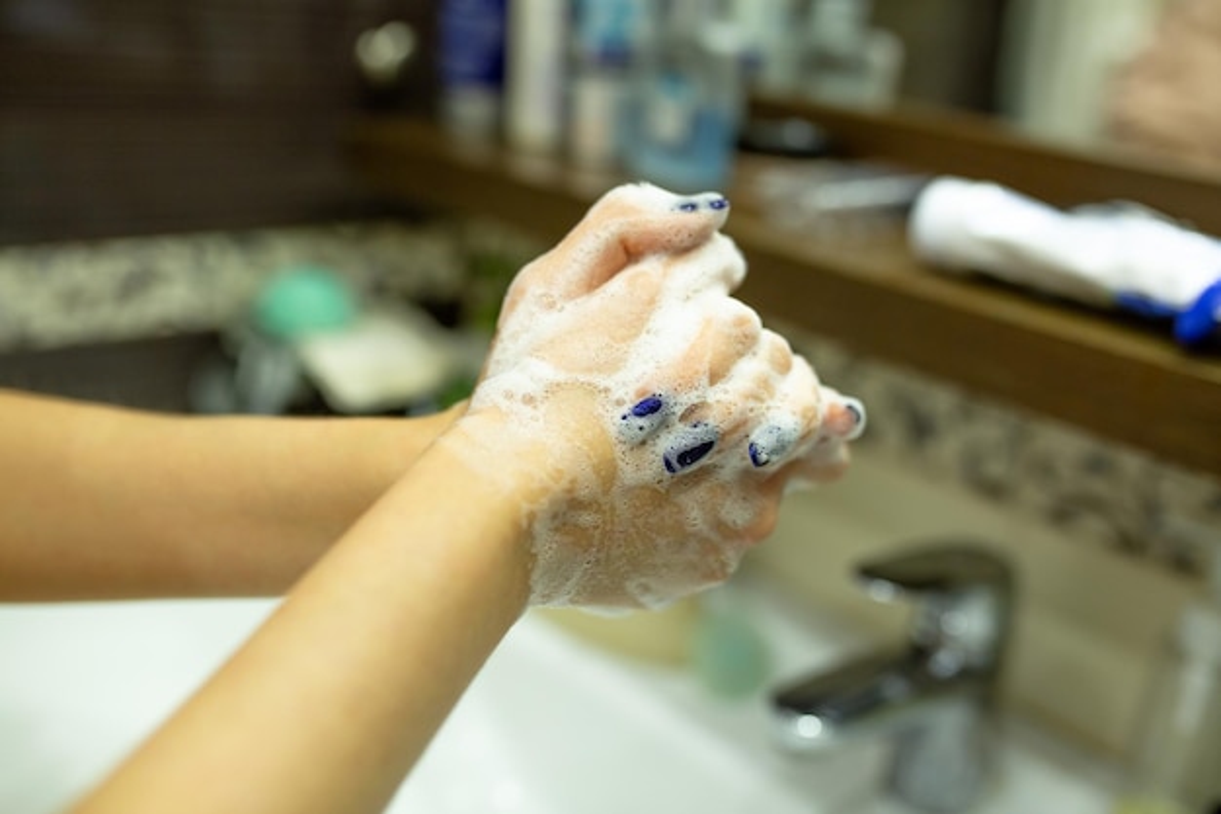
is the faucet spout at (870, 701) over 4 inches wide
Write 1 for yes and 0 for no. 0
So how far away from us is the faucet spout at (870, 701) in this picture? The faucet spout at (870, 701) lies at roughly 33.6 inches from the camera.
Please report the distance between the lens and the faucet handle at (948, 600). From the lens, the faucet handle at (948, 600) is about 34.3 inches away.
